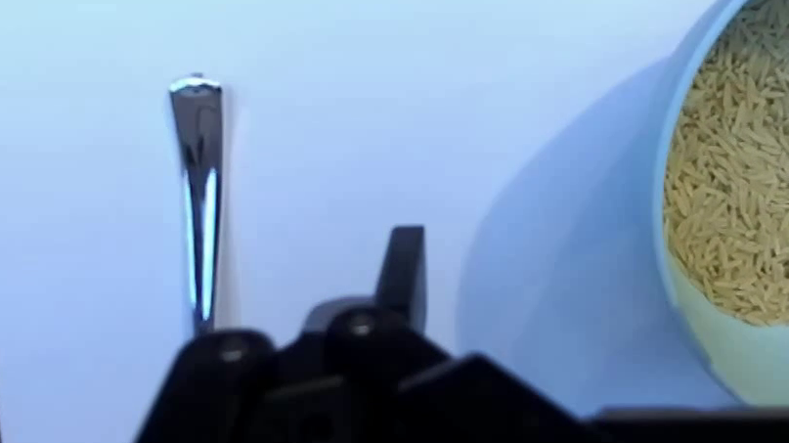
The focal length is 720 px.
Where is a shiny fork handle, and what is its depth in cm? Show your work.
Pixel: (196, 93)
Endpoints: (194, 75), (215, 301)
Span in the image = sqrt((215 - 194)^2 + (301 - 75)^2) = 227 px
True span: about 7.6 cm
Distance = focal length * true span / span in the image = 720 * 7.6 / 227 = 24.1 cm
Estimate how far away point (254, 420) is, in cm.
9.5
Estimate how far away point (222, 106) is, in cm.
23.5
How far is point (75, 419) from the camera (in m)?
0.247
